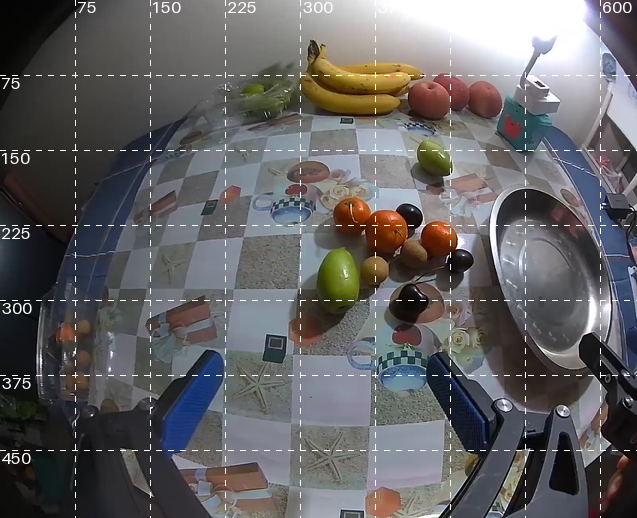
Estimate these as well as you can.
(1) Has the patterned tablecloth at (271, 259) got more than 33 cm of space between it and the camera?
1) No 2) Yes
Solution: 1) No
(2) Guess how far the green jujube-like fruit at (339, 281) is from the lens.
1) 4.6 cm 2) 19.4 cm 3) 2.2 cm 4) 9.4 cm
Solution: 2) 19.4 cm
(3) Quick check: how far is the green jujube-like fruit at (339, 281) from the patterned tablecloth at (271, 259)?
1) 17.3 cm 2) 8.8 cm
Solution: 2) 8.8 cm
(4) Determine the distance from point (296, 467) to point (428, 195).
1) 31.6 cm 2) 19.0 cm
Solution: 1) 31.6 cm
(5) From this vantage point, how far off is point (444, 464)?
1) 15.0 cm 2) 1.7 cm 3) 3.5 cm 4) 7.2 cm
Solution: 1) 15.0 cm
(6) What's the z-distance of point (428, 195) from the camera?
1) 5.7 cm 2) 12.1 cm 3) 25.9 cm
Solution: 3) 25.9 cm
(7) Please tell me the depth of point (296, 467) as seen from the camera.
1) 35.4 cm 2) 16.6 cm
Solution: 2) 16.6 cm
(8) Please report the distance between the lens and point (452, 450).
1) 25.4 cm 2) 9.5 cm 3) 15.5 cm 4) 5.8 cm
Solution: 3) 15.5 cm
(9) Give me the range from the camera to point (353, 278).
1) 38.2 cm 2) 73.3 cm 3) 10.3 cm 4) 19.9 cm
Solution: 4) 19.9 cm
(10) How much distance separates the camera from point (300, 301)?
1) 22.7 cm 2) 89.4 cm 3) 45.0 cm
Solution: 1) 22.7 cm
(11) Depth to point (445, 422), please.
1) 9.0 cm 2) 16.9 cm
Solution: 2) 16.9 cm
